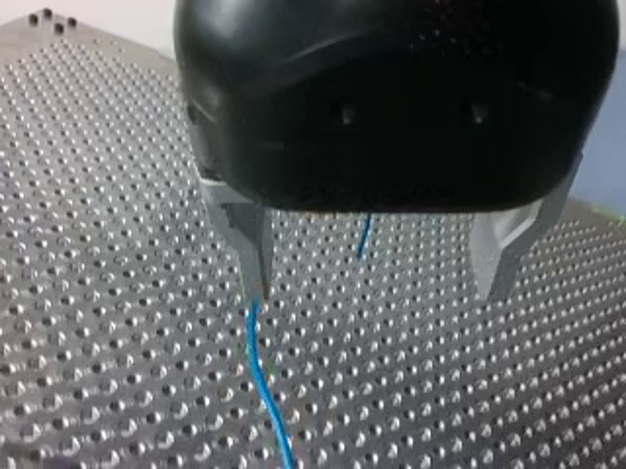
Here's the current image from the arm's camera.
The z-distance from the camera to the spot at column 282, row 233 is 19.1 inches.
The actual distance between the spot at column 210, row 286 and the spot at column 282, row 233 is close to 3.7 inches.
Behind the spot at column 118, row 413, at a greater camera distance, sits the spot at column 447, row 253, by 8.5 inches.
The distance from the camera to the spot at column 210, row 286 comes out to 16.3 inches.
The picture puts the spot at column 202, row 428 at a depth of 12.6 inches.
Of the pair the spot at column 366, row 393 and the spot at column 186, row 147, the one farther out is the spot at column 186, row 147.
